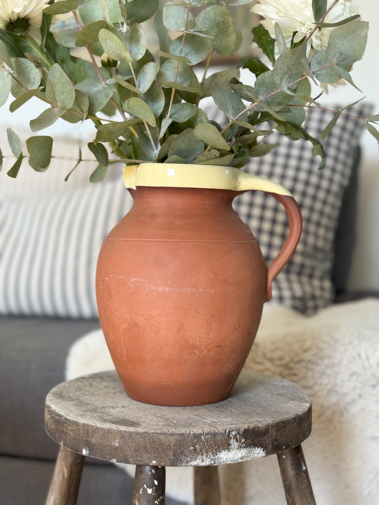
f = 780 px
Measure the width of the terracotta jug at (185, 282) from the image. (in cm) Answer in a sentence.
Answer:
The breadth of the terracotta jug at (185, 282) is about 24.1 centimetres.
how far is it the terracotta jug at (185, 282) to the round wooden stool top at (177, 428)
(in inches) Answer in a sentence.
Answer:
The estimated distance from the round wooden stool top at (177, 428) to the terracotta jug at (185, 282) is 5.4 inches.
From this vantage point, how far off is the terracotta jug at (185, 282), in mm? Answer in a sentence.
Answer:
The distance between the lens and the terracotta jug at (185, 282) is 751 millimetres.
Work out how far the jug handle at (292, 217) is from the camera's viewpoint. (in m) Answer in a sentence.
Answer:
The camera sees the jug handle at (292, 217) at a depth of 0.837 metres.
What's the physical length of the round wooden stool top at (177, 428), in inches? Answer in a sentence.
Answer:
The real-world length of the round wooden stool top at (177, 428) comes to approximately 10.0 inches.
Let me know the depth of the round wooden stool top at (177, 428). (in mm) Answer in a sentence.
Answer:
The range from the camera to the round wooden stool top at (177, 428) is 723 millimetres.
